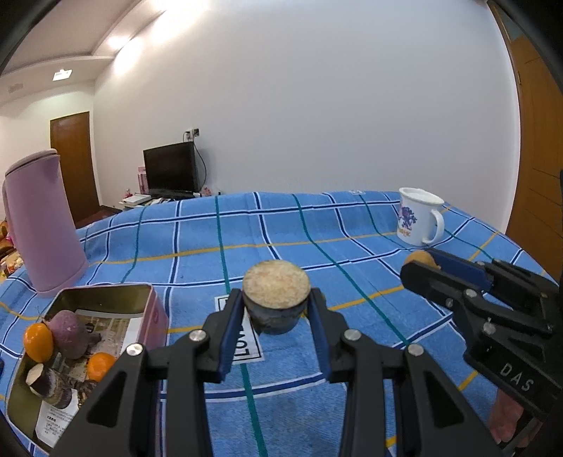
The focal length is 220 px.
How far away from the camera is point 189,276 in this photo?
0.281 meters

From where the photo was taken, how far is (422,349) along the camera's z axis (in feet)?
0.199

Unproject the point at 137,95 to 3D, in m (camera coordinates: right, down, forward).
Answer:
(-1.674, -1.753, 1.742)

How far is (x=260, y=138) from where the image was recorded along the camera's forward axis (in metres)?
1.413

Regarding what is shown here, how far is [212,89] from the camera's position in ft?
4.534

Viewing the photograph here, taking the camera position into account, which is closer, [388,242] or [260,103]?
[388,242]

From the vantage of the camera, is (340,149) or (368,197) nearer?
(368,197)

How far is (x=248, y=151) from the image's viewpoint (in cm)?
149.2

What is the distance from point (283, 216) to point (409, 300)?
0.859 ft

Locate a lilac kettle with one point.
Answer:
(42, 225)

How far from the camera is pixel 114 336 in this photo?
17.0 centimetres

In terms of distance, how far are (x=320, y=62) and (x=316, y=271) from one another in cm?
140.3

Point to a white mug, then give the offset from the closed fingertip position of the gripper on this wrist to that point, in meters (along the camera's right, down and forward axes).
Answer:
[417,221], offset (0.264, -0.070, 0.207)

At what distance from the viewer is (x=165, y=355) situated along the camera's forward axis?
0.067 meters

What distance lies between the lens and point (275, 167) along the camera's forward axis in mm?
1456

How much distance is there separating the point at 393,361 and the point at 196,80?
2095 millimetres

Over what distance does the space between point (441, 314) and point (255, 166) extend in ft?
4.947

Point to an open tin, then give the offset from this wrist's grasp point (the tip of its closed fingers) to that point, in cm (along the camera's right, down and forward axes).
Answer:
(155, 309), offset (-11.5, 3.1, 4.4)

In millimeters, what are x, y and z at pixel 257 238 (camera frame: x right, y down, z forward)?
(-32, -3, 372)

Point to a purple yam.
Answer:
(68, 334)

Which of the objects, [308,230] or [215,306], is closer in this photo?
[215,306]
